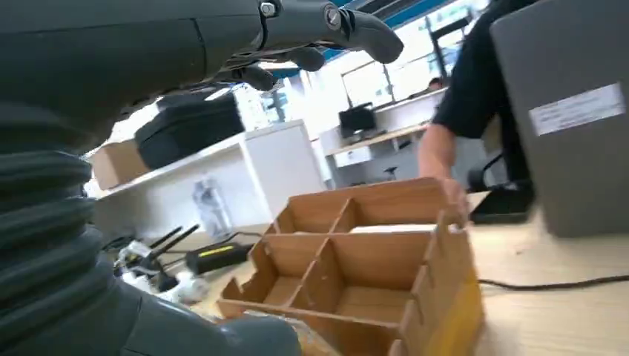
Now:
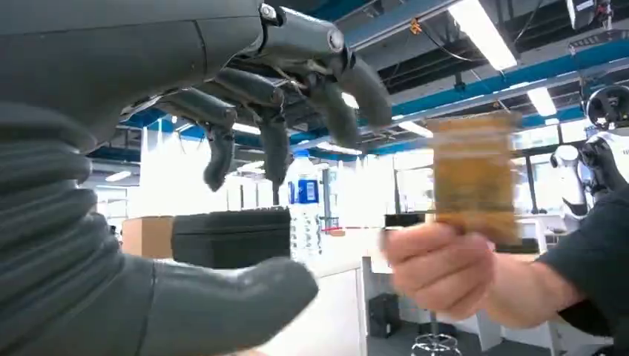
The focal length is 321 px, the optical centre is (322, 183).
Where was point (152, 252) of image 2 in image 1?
[125, 174]
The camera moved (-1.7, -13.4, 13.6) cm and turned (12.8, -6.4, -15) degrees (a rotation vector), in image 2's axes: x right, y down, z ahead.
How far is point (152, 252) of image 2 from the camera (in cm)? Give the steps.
Match in image 1: (125, 174)
Lens distortion: small
Without the rotation = (125, 174) rotated by (-12.8, 6.4, 15) degrees = (170, 200)
Disparity in y = 200 - 252 = -52 px
Pixels from centre = 200 - 183 = 17 px
Depth = (focal length * move down - pixels from centre * move ahead) / disparity = (321 * (-13.4) - 17 * 13.6) / (-52) = (-4301.4 - 231.2) / (-52) = -4532.6 / (-52) = 87.2 cm
